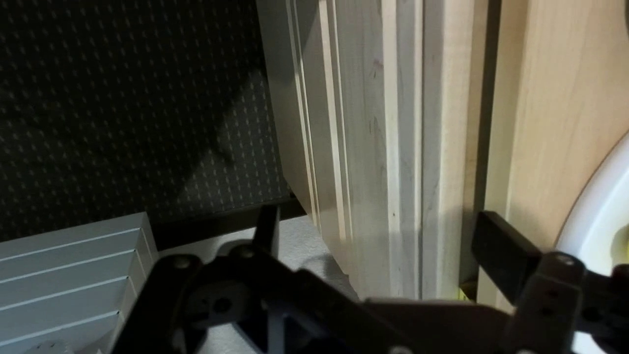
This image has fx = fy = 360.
Tell which is farther away: the drawer at (454, 148) or point (65, 239).
Answer:
point (65, 239)
Tell which is farther away: point (561, 71) or point (331, 85).
Answer:
point (331, 85)
Tell which is farther away: point (520, 242) or point (21, 244).
Answer:
point (21, 244)
